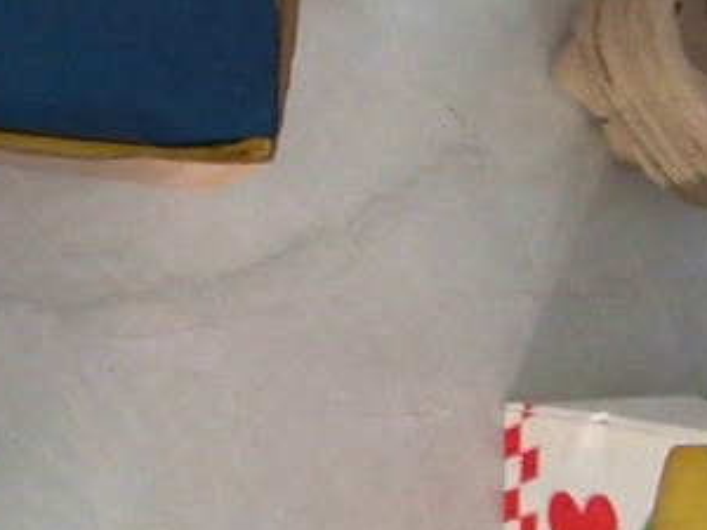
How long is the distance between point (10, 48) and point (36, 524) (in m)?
0.147

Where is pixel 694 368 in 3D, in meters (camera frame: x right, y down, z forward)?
(0.144, 0.043, 0.419)

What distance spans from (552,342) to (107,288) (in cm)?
18.1

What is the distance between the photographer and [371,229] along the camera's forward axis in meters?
0.349

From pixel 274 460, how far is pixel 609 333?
0.509ft

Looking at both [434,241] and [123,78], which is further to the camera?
[434,241]

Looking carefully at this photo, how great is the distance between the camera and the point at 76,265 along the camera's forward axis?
0.298 m

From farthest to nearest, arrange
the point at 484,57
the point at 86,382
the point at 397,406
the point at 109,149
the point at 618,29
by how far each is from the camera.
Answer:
the point at 484,57 → the point at 397,406 → the point at 618,29 → the point at 86,382 → the point at 109,149

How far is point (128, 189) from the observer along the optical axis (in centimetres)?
30.7

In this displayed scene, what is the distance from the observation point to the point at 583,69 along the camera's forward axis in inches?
14.26

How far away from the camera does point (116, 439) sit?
0.302m

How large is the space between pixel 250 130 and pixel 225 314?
0.077 metres

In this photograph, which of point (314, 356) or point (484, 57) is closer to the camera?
point (314, 356)

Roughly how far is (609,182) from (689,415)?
4.87 inches

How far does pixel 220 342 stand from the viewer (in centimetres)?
32.0

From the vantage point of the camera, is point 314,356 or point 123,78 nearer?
point 123,78

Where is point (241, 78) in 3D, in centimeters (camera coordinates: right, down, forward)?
(-3.4, -5.6, 27.5)

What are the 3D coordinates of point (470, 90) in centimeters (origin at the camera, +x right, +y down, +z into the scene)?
(4.7, -7.1, 37.4)

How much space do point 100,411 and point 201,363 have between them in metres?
0.037

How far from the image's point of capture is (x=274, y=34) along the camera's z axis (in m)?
0.282

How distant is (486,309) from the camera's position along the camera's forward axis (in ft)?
1.219

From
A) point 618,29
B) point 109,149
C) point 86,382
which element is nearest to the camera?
point 109,149

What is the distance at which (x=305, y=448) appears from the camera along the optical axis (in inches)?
13.10
